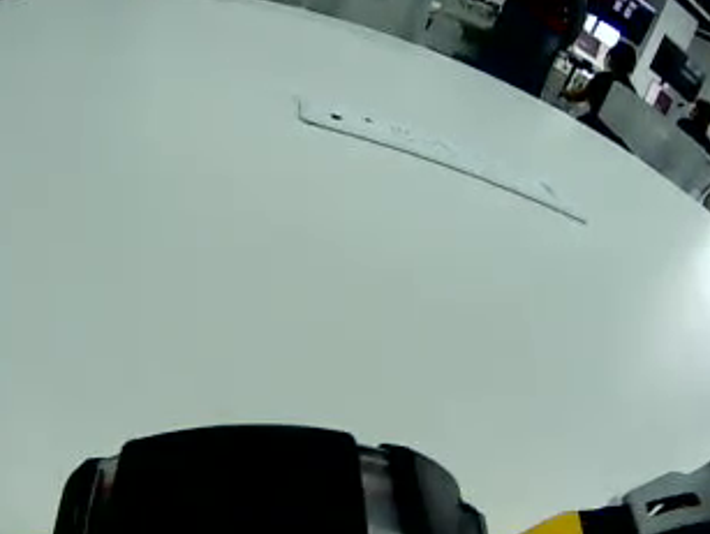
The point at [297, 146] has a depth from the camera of 33.5 centimeters.
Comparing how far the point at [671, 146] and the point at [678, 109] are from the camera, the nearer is the point at [671, 146].
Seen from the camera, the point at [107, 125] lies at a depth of 27.6 centimeters.
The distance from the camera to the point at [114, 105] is 30.2 centimeters.
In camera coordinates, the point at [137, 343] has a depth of 16.4 centimeters.
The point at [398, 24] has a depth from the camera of 93.2 centimeters.
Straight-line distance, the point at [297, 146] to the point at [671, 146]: 199.6 centimeters.
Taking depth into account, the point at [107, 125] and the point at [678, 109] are 454.0 centimeters apart.
